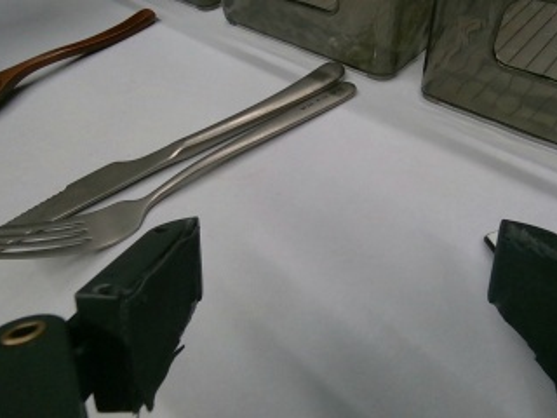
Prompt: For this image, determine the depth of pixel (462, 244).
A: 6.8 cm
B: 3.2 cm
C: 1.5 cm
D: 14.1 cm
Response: D: 14.1 cm

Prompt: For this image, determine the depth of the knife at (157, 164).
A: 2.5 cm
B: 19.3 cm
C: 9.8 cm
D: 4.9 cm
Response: B: 19.3 cm

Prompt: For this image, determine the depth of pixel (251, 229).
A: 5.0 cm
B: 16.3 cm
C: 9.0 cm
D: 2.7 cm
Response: B: 16.3 cm

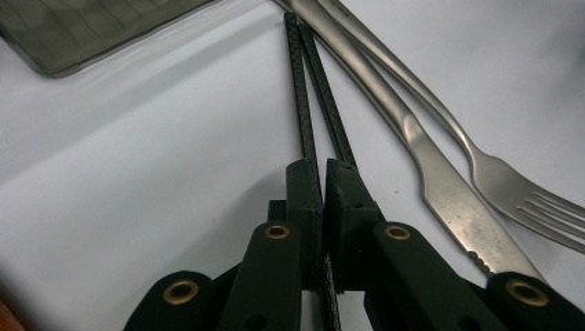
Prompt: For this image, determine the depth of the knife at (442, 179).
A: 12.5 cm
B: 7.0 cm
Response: A: 12.5 cm

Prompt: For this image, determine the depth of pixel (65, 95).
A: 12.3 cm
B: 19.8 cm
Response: A: 12.3 cm

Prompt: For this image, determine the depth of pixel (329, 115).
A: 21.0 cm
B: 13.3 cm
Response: B: 13.3 cm

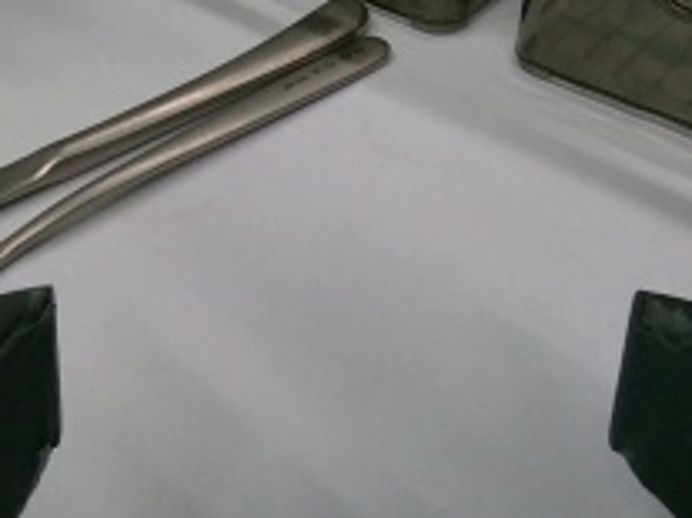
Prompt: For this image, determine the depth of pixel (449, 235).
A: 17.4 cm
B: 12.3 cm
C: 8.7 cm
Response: A: 17.4 cm

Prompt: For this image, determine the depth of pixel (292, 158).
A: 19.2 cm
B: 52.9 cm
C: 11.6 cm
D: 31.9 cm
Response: A: 19.2 cm

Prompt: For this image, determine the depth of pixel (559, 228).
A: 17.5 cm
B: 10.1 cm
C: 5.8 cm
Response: A: 17.5 cm

